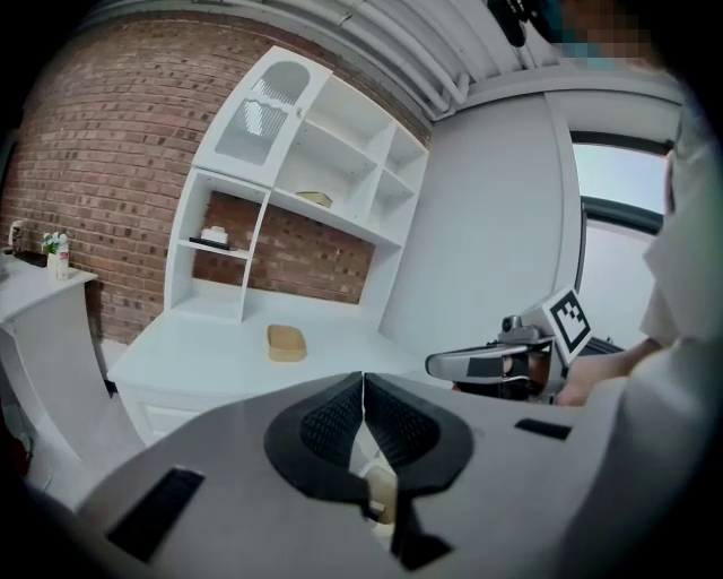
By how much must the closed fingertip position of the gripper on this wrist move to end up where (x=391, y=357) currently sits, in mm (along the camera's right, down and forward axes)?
(128, 255, 605)

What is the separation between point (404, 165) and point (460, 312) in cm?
104.2

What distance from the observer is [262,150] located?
48.9 cm

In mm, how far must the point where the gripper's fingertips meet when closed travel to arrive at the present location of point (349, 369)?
492

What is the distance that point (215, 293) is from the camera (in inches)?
27.17

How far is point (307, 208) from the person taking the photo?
69.4 cm

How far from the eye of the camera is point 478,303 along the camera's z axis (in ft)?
2.83

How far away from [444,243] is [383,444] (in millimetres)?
1239

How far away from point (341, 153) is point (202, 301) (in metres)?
0.94

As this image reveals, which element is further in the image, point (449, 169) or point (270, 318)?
point (449, 169)

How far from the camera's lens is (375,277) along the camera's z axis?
43.09 inches

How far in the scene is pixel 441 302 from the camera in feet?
3.45

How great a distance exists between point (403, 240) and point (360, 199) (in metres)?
0.33

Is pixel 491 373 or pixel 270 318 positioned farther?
pixel 270 318

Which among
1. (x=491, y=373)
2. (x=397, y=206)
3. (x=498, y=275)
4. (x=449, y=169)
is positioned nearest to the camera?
(x=491, y=373)

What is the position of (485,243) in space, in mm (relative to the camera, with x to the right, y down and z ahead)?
(748, -267, 877)

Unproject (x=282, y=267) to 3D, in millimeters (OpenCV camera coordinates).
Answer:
(-446, -119, 930)

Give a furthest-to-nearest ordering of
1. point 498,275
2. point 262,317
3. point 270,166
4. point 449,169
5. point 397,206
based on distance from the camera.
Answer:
point 449,169, point 397,206, point 498,275, point 262,317, point 270,166

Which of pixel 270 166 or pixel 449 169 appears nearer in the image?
pixel 270 166

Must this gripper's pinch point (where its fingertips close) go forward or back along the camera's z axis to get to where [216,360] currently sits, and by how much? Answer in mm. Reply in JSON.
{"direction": "forward", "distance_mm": 246}

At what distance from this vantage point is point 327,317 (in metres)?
0.99

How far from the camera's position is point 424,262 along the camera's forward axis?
120.8cm

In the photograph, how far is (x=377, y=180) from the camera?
0.76m

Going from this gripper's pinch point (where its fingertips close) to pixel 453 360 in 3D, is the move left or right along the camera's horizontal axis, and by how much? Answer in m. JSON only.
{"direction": "right", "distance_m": 0.088}

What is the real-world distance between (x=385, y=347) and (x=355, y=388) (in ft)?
2.52

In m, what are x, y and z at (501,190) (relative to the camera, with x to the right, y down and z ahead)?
(0.885, -0.616, 0.809)

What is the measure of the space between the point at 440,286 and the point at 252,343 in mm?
1078
